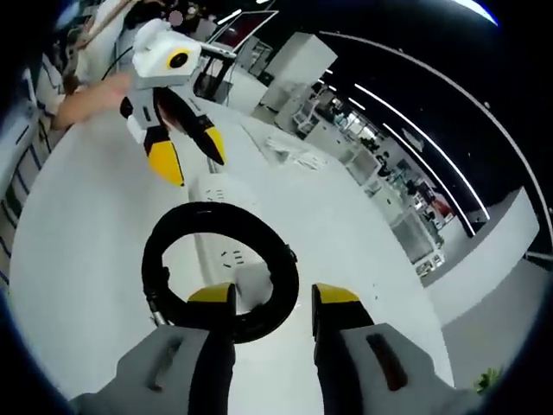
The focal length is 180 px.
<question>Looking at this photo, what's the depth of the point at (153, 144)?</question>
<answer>0.127 meters</answer>
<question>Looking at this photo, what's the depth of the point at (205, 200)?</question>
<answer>0.228 meters</answer>
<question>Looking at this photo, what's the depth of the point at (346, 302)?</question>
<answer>0.092 meters</answer>
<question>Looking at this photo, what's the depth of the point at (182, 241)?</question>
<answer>0.196 meters</answer>
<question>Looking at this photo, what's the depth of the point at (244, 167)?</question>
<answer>0.385 meters</answer>
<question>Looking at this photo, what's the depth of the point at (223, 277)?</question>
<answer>0.172 meters</answer>
